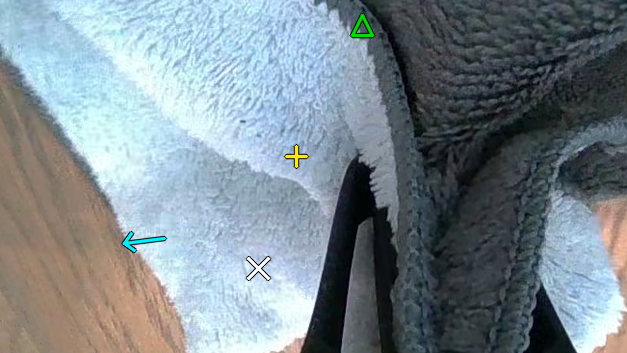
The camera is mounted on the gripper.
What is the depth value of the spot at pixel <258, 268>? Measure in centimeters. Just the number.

16.8

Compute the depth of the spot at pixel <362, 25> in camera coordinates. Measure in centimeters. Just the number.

12.2

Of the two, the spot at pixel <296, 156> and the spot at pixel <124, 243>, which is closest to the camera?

spot at pixel <296, 156>

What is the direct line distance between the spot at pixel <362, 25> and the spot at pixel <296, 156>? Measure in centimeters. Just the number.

3.6

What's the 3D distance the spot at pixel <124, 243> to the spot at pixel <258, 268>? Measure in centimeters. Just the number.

4.1

